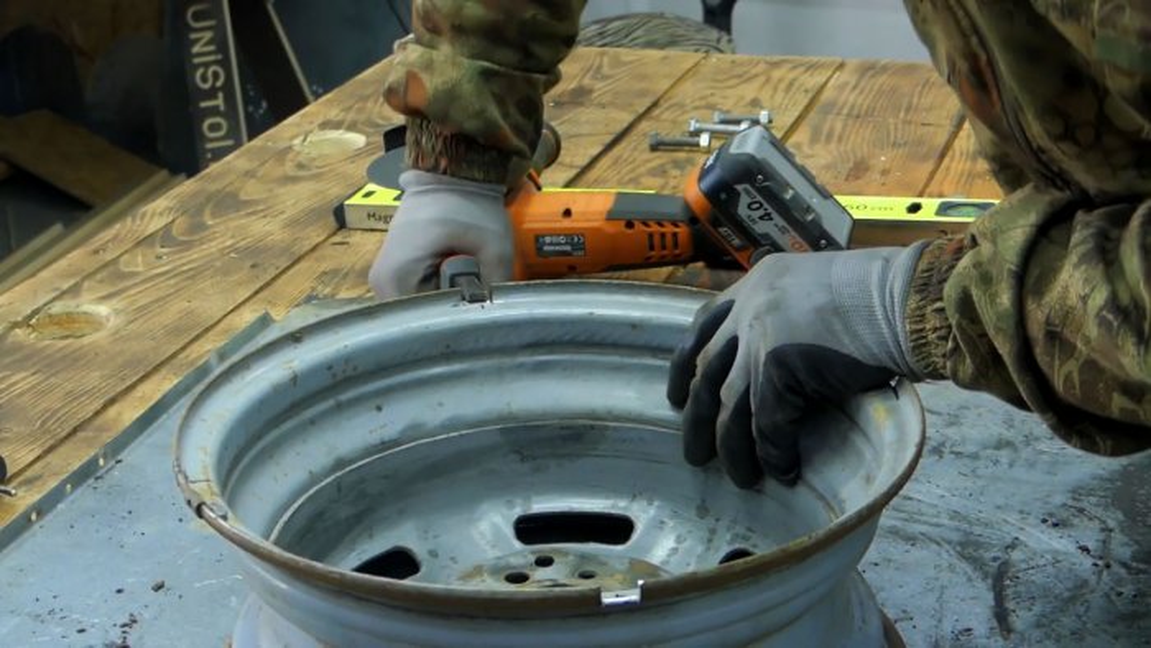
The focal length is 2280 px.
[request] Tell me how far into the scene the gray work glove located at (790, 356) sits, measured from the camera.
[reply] Estimated at 1.349 m.
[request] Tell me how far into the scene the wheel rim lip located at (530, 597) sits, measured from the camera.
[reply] Estimated at 1.127 m.
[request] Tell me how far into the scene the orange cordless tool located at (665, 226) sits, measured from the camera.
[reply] Estimated at 1.708 m.
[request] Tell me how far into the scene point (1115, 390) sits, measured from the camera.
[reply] Estimated at 1.221 m.
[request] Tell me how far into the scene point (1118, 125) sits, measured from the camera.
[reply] Estimated at 1.245 m.
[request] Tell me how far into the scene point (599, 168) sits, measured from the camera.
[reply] Estimated at 1.945 m.
